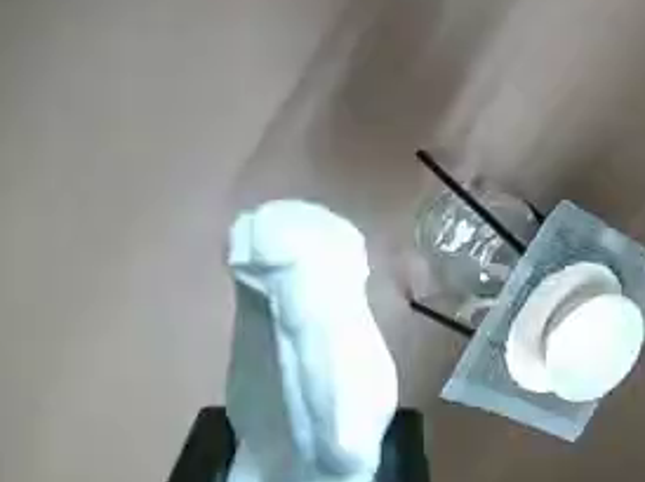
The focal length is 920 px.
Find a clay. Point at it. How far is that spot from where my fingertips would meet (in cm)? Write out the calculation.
Where the fingertips would meet: at (313, 461), depth ≈ 15.6 cm
Clay: at (307, 386), depth ≈ 13.5 cm
Forward = object depth - fingertip depth = 13.5 - 15.6 = -2.1 cm
Right of the fingertips ≈ 0.0 cm
Down from the fingertips ≈ -1.8 cm
Total distance = √(forward² + right² + down²) = √((-2.1)² + 0.0² + (-1.8)²) = 2.8 cm
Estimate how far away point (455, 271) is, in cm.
57.9
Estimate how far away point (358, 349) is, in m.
0.14
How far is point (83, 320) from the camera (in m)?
0.51
